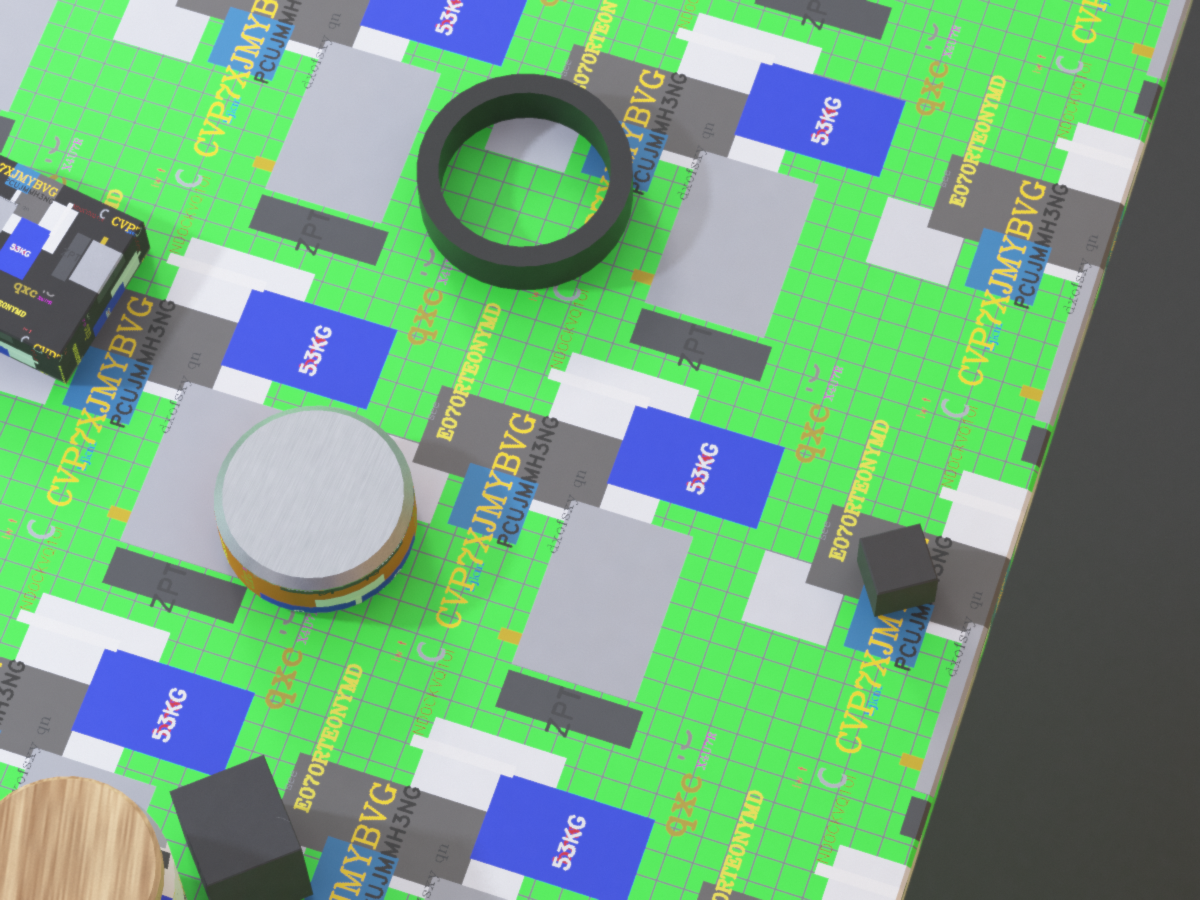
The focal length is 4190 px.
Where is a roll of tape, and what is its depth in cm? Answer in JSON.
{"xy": [511, 105], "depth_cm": 186.9}
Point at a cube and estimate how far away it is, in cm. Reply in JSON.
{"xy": [897, 570], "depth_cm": 176.4}
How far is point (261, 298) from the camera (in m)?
1.848
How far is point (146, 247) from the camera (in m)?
1.852
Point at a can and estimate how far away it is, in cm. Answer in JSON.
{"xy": [315, 509], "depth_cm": 177.0}
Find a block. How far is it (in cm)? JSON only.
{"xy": [242, 835], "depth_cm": 168.5}
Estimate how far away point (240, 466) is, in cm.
177.8
